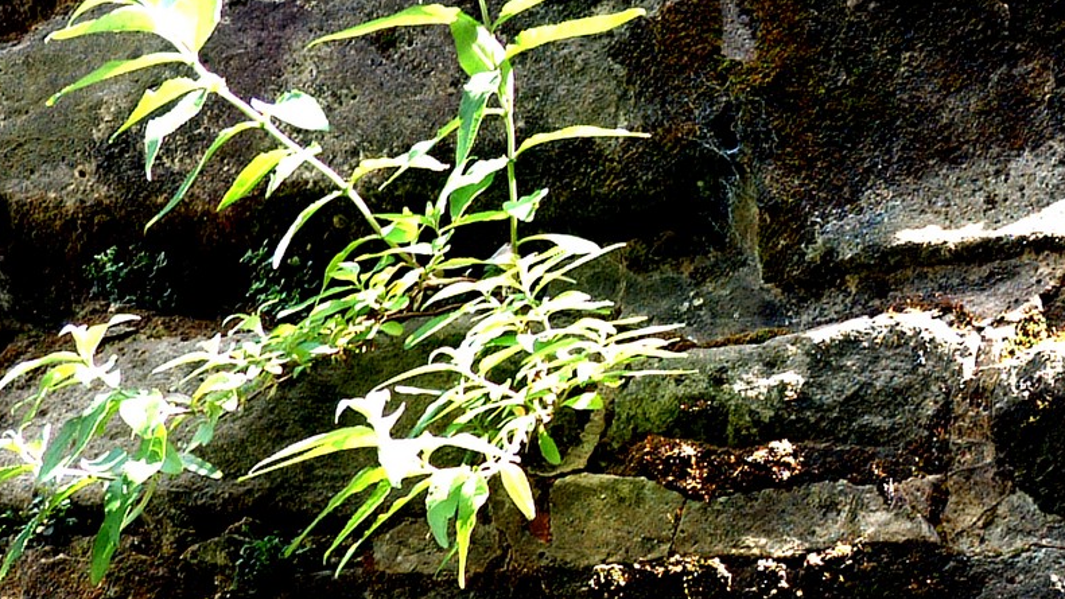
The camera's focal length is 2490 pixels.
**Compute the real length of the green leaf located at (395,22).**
0.3 feet

